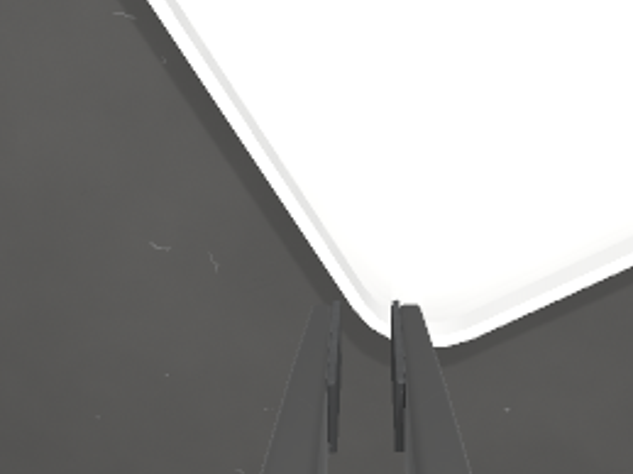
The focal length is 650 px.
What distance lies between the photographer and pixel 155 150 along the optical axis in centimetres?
19.4

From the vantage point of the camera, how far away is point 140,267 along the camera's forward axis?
0.213m

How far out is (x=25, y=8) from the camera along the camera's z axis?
0.178 m

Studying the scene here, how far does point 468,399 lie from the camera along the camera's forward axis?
22.3 cm
